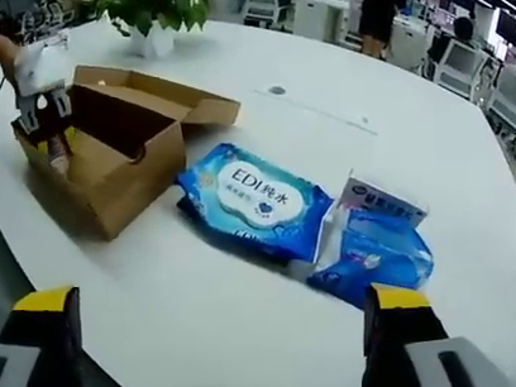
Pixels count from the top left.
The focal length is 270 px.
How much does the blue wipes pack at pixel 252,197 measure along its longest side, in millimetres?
175 mm

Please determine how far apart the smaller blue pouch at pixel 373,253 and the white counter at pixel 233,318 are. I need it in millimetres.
156 mm

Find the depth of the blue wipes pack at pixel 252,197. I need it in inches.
12.3 in

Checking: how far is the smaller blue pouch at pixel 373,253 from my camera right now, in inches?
9.0 in

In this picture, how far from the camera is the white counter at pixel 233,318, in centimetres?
24.0 cm

